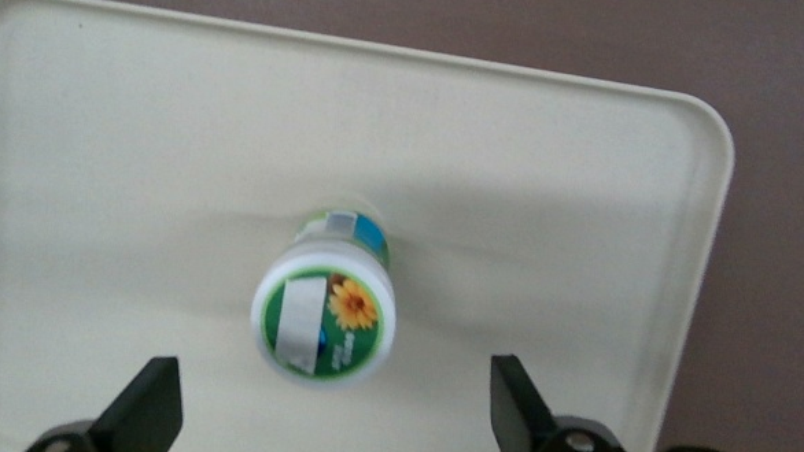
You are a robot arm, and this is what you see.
- Estimate the sideways and vertical offset of the tray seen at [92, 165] from the gripper's line of sight.
- left by 5.4 inches, then up by 1.8 inches
